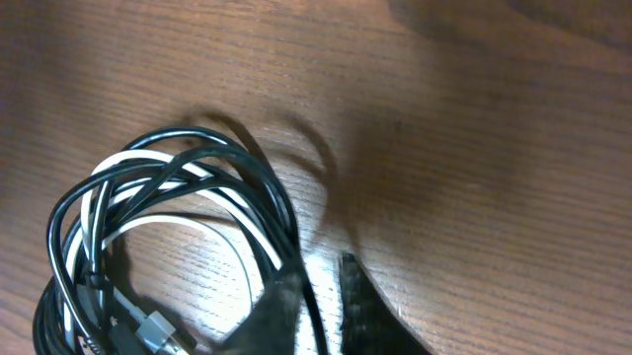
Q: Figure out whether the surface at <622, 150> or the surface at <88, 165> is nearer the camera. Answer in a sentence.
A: Of the surface at <88, 165> and the surface at <622, 150>, the one in front from the camera's view is the surface at <622, 150>.
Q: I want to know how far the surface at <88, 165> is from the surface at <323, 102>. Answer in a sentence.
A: The 3D distance between the surface at <88, 165> and the surface at <323, 102> comes to 0.116m.
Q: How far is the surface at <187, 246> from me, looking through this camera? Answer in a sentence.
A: The camera sees the surface at <187, 246> at a depth of 0.146m.
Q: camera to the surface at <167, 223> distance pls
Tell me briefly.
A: The camera is separated from the surface at <167, 223> by 0.147m.
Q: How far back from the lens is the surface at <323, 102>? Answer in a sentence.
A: Relative to the camera, the surface at <323, 102> sits at a depth of 0.134m.
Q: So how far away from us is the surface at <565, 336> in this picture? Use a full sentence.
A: The distance between the camera and the surface at <565, 336> comes out to 0.125m.
